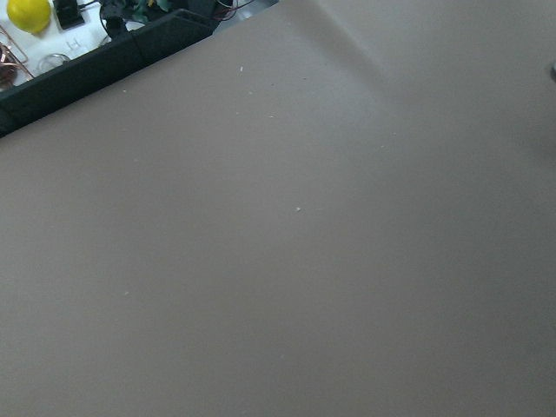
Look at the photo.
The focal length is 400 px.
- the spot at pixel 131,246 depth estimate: 455 millimeters
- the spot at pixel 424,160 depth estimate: 493 millimeters
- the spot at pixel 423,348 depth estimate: 413 millimeters
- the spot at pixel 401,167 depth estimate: 490 millimeters
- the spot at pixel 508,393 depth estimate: 399 millimeters
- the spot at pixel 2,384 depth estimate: 402 millimeters
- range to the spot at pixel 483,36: 563 millimeters
